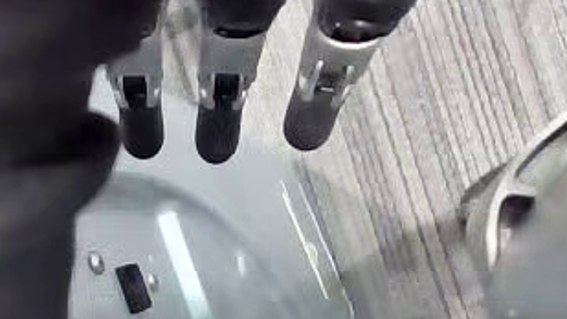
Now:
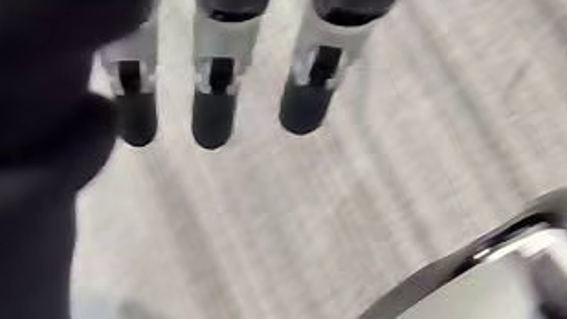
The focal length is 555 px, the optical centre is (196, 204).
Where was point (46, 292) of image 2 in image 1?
on the gripper
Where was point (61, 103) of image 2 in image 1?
on the gripper
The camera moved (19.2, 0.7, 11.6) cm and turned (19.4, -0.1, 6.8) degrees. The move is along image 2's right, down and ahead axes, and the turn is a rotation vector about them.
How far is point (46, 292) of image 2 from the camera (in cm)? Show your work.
Match in image 1: it moves with the camera, so can't triangulate
Depth: about 6.6 cm
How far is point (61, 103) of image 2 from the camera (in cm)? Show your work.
Match in image 1: it moves with the camera, so can't triangulate
Depth: about 5.6 cm
